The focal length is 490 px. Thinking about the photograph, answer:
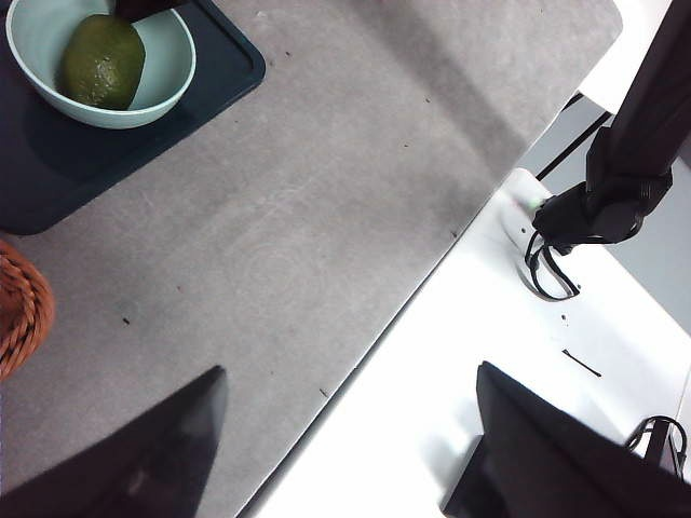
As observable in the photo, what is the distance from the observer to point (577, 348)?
0.54 metres

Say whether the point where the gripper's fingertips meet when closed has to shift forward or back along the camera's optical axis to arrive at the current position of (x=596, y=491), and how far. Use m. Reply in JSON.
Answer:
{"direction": "back", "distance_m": 0.052}

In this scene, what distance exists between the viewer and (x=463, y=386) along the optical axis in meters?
0.46

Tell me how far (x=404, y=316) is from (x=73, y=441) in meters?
0.28

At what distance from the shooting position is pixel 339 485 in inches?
15.06

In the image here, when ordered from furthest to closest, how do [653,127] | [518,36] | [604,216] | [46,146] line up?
[518,36]
[604,216]
[653,127]
[46,146]

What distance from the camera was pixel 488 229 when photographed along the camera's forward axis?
54.3cm

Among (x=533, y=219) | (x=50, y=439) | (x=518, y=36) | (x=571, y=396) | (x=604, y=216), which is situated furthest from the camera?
(x=518, y=36)

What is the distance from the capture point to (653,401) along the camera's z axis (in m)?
0.57

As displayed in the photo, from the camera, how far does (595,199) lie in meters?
0.48

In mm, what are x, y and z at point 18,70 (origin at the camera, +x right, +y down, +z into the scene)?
(-256, -145, 374)

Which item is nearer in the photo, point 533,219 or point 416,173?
point 416,173

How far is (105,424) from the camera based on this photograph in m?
0.33

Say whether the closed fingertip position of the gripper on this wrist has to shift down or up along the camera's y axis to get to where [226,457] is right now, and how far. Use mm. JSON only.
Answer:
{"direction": "down", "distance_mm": 112}

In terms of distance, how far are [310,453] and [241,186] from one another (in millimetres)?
229

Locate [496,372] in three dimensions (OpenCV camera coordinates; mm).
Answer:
(33, 26, 113)

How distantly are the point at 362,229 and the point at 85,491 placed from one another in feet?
1.33

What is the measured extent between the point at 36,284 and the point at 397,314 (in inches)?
11.32

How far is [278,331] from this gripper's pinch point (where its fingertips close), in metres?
0.28

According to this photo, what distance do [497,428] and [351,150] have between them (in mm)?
417

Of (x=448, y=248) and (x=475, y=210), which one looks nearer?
(x=448, y=248)

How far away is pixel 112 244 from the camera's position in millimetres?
365

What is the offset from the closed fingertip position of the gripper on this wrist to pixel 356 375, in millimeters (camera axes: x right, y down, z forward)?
(2, 69, 296)

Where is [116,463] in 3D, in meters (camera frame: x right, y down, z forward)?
(-0.038, 0.033, 0.079)

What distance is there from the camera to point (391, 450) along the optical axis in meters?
0.41

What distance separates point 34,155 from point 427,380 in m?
0.36

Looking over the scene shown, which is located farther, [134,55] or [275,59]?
[275,59]
